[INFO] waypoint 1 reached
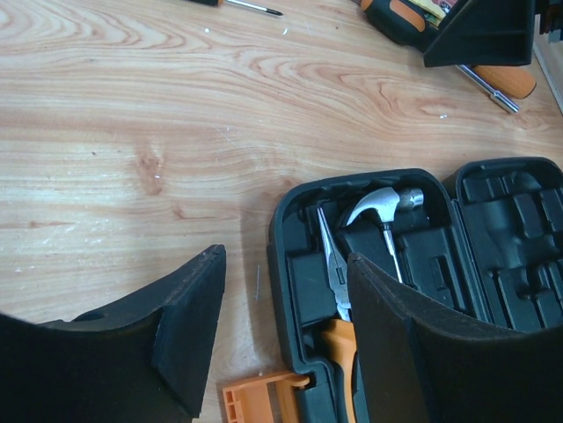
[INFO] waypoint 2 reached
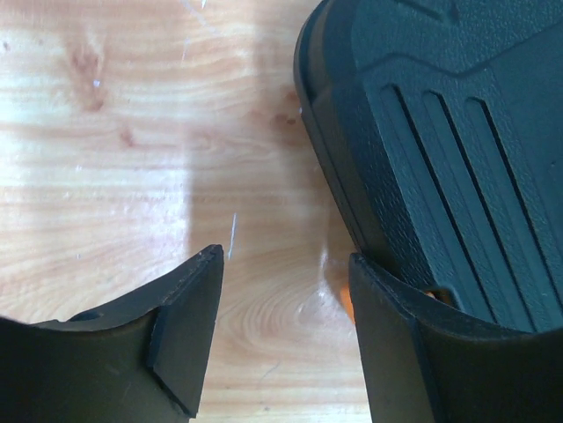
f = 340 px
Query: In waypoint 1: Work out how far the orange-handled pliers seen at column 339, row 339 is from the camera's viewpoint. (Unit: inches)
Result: 8.0 inches
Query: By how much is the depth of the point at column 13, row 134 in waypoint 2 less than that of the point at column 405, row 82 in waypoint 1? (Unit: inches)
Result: 6.4 inches
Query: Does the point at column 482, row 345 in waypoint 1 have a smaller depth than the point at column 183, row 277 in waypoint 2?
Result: yes
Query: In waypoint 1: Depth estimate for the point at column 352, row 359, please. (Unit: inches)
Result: 8.0 inches
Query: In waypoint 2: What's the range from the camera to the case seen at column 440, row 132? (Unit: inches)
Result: 4.2 inches
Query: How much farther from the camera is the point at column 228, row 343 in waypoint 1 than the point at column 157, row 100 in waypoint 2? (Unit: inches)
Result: 2.0 inches
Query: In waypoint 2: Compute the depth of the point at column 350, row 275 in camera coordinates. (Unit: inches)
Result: 5.7 inches
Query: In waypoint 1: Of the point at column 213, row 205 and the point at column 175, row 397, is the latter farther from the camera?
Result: no
